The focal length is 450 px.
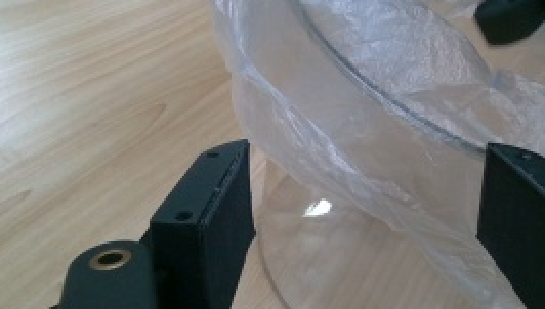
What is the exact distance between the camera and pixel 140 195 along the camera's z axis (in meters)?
0.265

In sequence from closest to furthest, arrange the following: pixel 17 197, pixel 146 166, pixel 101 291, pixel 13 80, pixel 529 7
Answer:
pixel 101 291
pixel 529 7
pixel 17 197
pixel 146 166
pixel 13 80

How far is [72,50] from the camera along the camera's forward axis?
34.1cm

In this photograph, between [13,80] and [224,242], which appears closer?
[224,242]

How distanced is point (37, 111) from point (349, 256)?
0.698ft

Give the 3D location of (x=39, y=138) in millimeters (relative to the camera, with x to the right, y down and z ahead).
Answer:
(-137, -10, 283)

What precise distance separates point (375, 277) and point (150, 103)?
0.617ft

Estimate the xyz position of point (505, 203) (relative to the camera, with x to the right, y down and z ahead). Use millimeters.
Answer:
(46, 10, 84)

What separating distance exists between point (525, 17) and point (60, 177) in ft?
0.810

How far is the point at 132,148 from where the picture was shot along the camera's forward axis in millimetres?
287

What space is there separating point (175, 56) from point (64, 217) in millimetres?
155

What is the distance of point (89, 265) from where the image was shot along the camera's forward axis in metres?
0.070

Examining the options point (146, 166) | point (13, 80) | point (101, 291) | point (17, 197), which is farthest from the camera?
point (13, 80)

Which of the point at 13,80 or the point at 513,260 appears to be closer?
the point at 513,260

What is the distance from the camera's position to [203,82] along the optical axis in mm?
338

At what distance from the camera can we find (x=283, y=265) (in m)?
0.247

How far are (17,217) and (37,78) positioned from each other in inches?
4.37

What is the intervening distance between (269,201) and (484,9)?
0.179 metres

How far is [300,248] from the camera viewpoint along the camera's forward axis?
255mm

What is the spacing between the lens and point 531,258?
0.074 metres

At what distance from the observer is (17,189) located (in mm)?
258

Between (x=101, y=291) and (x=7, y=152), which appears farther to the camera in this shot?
(x=7, y=152)

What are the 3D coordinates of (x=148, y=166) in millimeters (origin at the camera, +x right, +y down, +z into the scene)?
(-74, 7, 280)
